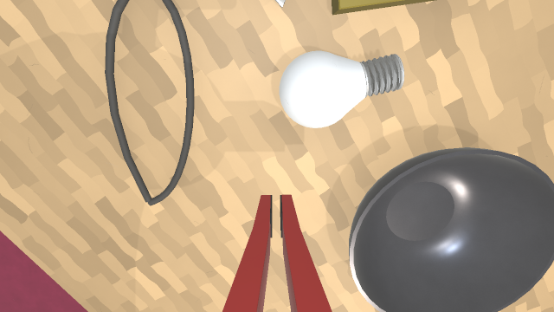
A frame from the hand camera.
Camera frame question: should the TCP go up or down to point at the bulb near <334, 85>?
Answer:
Go up.
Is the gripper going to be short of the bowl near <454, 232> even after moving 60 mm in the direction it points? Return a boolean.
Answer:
True
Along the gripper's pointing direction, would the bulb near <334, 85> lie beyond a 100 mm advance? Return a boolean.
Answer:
False
